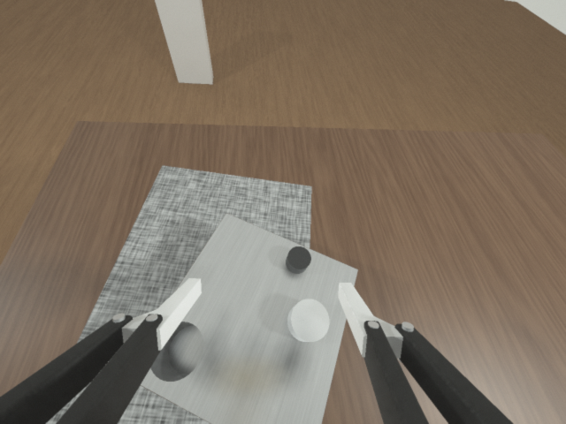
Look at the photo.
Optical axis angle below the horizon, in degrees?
59
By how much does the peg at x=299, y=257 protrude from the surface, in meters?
0.017
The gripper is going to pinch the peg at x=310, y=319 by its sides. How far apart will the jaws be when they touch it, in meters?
0.034
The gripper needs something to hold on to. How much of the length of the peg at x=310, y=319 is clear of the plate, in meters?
0.025
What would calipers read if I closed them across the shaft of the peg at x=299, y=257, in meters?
0.025
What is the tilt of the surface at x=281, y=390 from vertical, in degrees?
90
